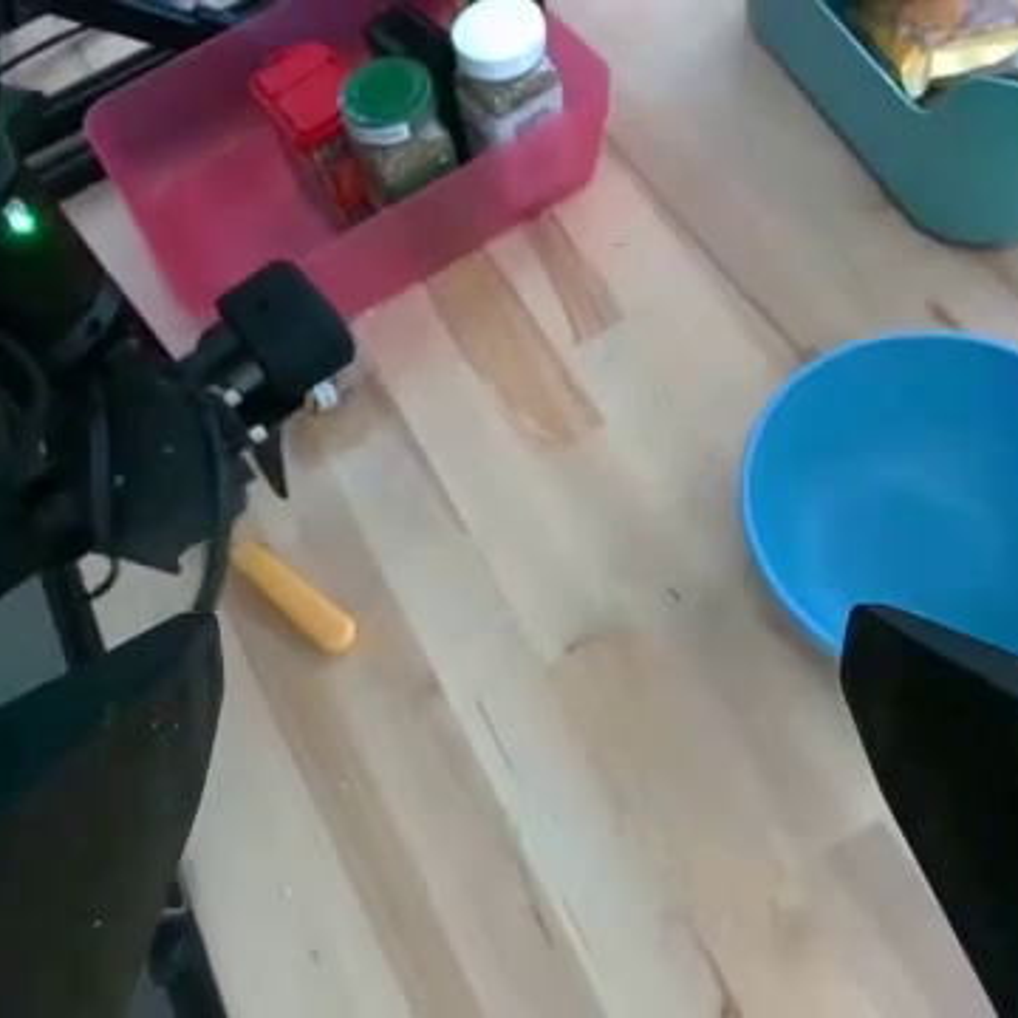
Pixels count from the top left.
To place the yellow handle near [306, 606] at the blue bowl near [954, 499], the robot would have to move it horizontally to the right in the image.
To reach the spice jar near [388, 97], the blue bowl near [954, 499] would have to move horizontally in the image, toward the left.
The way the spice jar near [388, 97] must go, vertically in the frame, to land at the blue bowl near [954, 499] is down.
